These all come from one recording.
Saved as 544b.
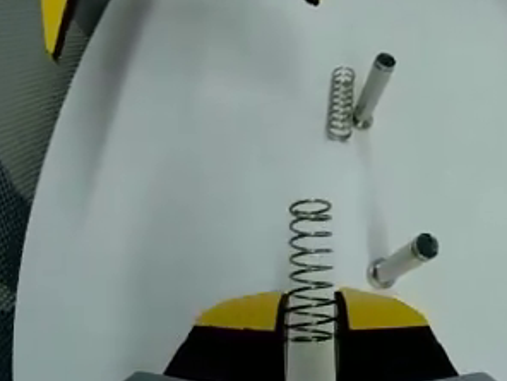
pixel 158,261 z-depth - 188 millimeters
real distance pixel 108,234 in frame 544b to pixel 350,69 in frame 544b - 195 millimeters
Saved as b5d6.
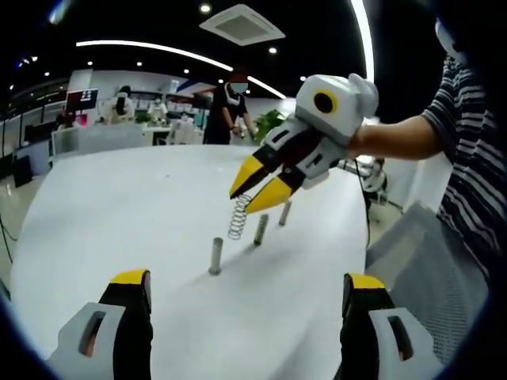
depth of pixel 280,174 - 167 millimeters
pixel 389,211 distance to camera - 3226 millimeters
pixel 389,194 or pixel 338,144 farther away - Pixel 389,194
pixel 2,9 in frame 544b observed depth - 195 millimeters
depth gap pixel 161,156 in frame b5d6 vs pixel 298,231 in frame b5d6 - 381 millimeters
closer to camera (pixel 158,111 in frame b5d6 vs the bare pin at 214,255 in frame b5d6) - The bare pin at 214,255 in frame b5d6
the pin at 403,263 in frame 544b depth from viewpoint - 150 millimeters
